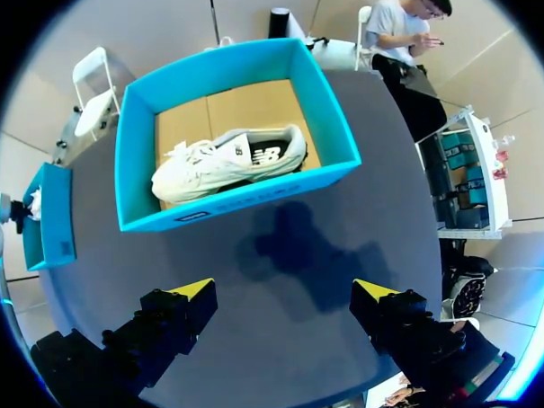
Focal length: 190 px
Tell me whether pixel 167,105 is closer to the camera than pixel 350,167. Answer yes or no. No.
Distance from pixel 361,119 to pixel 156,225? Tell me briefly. Close to 50.2 centimetres.
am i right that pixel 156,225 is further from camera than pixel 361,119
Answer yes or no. No.
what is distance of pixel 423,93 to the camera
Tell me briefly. Depth: 65.8 centimetres.
